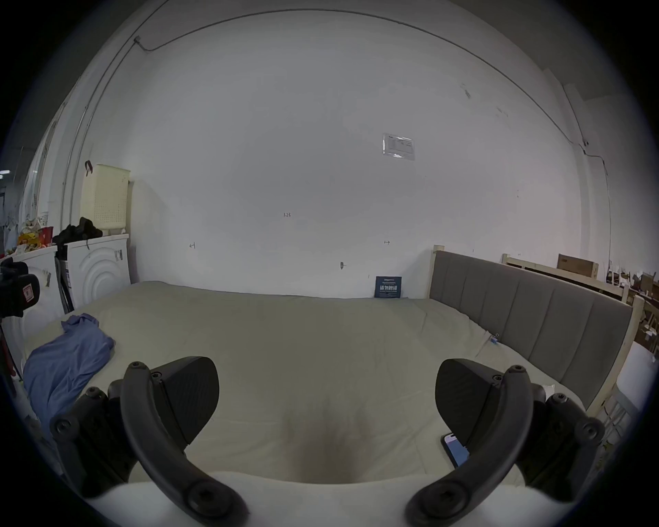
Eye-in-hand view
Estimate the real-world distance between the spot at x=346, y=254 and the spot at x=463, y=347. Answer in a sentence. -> The straight-line distance between the spot at x=346, y=254 and the spot at x=463, y=347 is 31.3 inches.
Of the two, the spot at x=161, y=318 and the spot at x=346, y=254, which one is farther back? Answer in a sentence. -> Of the pair the spot at x=161, y=318 and the spot at x=346, y=254, the one farther out is the spot at x=346, y=254.
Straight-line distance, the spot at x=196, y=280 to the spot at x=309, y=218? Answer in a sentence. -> The 3D distance between the spot at x=196, y=280 and the spot at x=309, y=218 comes to 33.6 inches.
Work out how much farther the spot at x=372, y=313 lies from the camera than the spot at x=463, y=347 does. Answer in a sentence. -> The spot at x=372, y=313 is farther from the camera than the spot at x=463, y=347 by 14.1 inches.
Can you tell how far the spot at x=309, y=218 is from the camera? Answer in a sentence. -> The z-distance from the camera to the spot at x=309, y=218 is 43.1 inches.
